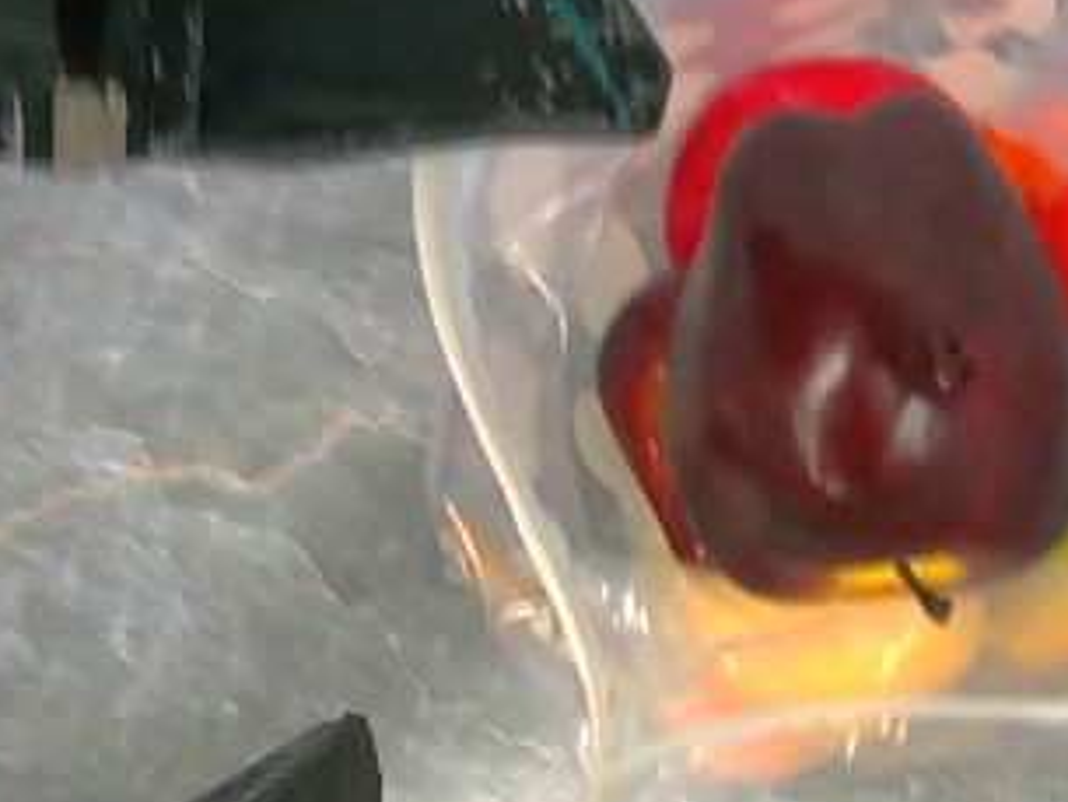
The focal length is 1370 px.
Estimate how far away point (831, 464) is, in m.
0.210
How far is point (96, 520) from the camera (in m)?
0.420
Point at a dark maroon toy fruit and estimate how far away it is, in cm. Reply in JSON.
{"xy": [877, 376], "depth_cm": 20.7}
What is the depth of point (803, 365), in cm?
21.1
